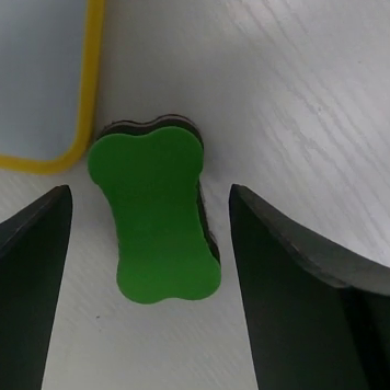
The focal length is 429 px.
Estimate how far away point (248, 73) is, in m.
0.155
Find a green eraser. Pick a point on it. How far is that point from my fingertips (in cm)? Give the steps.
Where the fingertips would meet: at (148, 198), depth ≈ 14.9 cm
Green eraser: at (153, 211), depth ≈ 16.4 cm
Ahead = object depth - fingertip depth = 16.4 - 14.9 = 1.5 cm
Right of the fingertips ≈ 0.2 cm
Down from the fingertips ≈ 0.7 cm
Total distance = √(ahead² + right² + down²) = √(1.5² + 0.2² + 0.7²) = 1.7 cm
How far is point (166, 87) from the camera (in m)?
0.159
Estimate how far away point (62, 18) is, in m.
0.152
